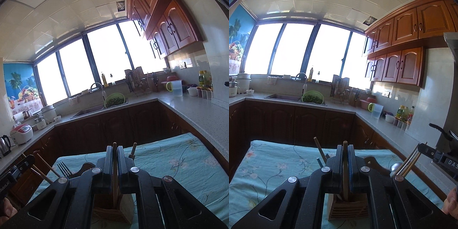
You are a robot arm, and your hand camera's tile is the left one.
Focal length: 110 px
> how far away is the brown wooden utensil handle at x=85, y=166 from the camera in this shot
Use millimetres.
189 millimetres.
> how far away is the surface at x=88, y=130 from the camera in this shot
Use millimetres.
1247 millimetres.
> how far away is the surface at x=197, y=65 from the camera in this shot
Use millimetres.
786 millimetres.
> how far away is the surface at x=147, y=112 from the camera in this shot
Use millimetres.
1113 millimetres.
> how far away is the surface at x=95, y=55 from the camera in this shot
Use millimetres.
1538 millimetres.
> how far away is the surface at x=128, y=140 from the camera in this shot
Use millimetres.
1219 millimetres.
